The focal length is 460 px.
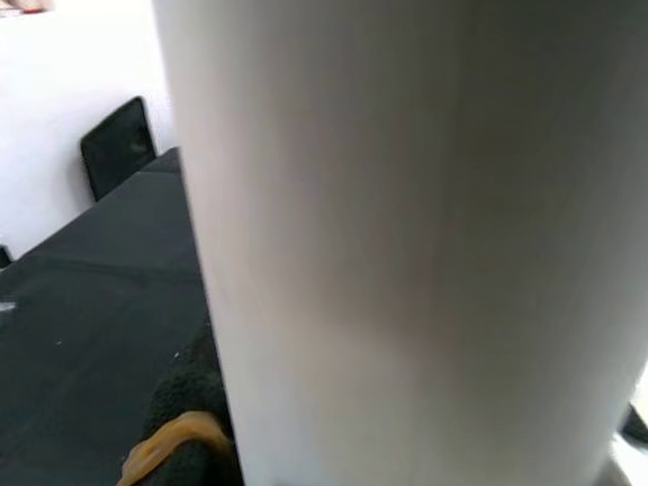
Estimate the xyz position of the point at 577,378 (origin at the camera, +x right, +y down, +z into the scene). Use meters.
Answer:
(0.029, 0.015, 0.051)

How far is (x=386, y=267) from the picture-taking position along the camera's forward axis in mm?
45

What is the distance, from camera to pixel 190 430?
6.1cm

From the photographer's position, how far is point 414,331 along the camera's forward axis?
4.8 centimetres

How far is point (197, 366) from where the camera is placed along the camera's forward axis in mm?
68

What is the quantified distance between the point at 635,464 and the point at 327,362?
1.90 inches

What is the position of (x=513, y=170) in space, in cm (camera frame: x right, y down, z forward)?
(1.7, -0.6, 3.9)

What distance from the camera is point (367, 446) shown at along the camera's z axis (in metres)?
0.058

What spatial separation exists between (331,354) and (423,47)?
0.034 m

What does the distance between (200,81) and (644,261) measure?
0.048 meters

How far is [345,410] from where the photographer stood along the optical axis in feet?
0.184

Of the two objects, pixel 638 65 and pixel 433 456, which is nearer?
pixel 638 65

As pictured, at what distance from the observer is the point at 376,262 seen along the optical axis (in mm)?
45

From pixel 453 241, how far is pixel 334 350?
0.063 ft

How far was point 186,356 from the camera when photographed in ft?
0.233

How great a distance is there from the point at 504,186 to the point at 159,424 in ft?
0.178

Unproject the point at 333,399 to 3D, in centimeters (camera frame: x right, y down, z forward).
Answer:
(0.1, 1.9, 5.6)

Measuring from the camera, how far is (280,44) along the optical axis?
3.8 cm
